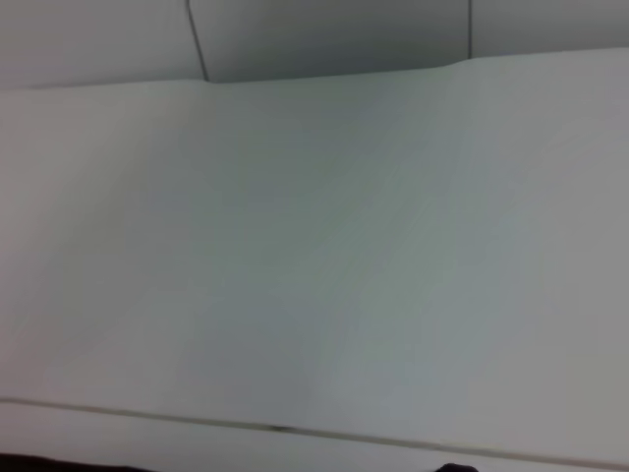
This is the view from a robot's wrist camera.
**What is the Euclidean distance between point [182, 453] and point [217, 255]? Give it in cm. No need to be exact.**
20

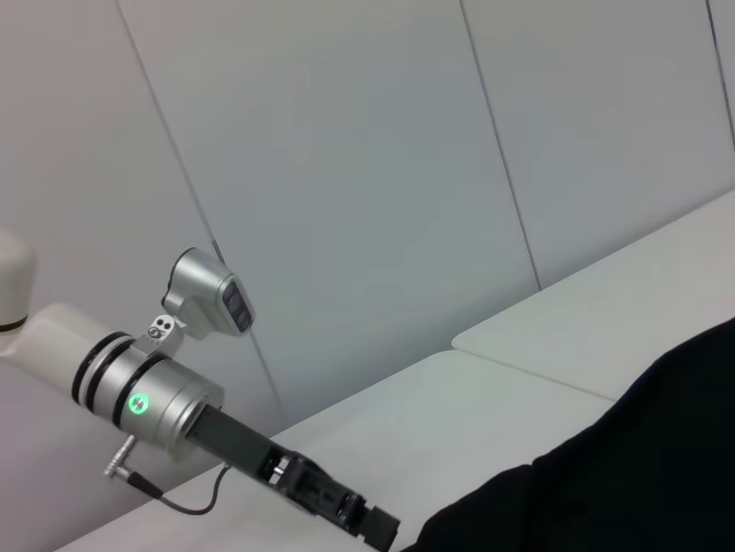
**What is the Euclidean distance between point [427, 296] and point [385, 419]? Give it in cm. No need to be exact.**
23

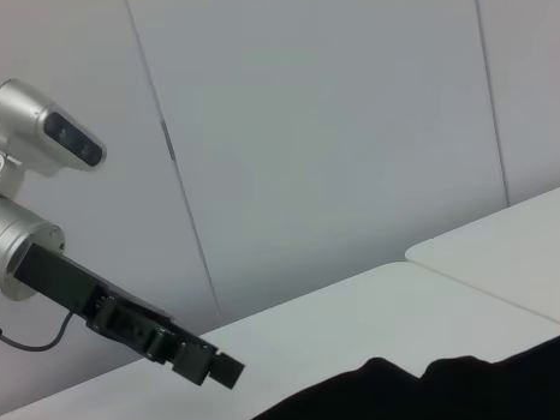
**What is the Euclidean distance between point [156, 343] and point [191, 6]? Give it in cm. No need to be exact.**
41

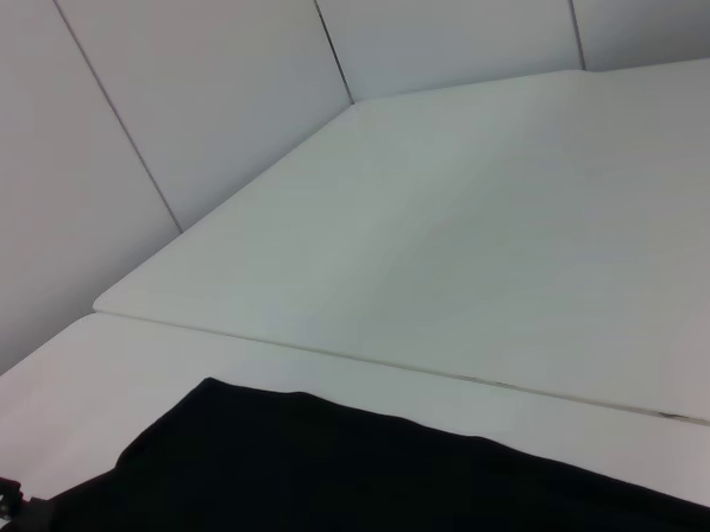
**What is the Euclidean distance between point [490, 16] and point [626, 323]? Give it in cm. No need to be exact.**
62

